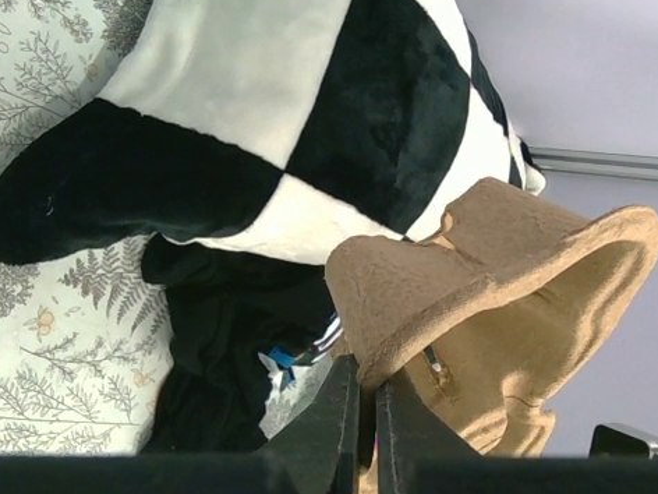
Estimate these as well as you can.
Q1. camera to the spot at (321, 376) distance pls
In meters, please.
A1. 0.77

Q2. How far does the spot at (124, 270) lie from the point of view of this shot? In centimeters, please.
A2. 49

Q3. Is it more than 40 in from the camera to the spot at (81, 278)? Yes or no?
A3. No

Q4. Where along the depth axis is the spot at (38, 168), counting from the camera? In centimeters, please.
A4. 38

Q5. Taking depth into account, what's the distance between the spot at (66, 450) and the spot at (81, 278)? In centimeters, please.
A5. 13

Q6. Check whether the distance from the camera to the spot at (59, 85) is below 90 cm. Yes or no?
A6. Yes

